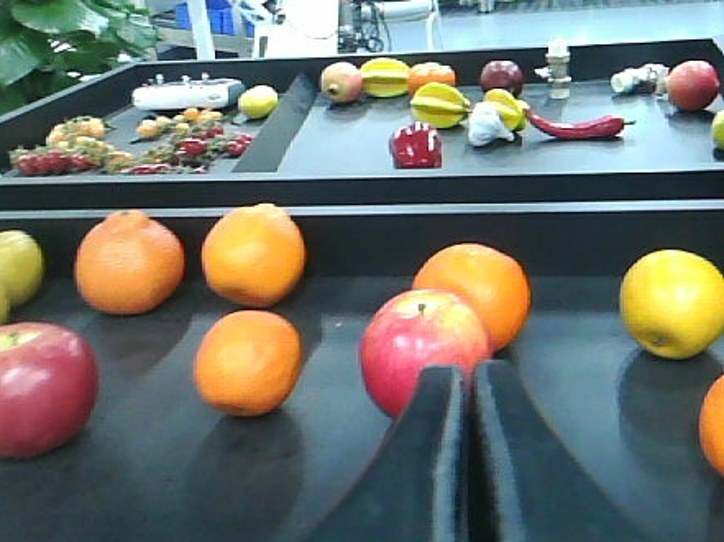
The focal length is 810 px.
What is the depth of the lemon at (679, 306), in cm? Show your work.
Physical size ≈ 8.1 cm
Endpoints: (635, 262), (713, 340)
Apparent size = sqrt((713 - 635)^2 + (340 - 262)^2) = 110 px
Depth = focal length * physical size / apparent size = 810 * 8.1 / 110 = 59.6 cm
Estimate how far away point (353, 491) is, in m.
0.082
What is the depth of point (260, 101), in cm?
143.4
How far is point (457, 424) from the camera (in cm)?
9.6
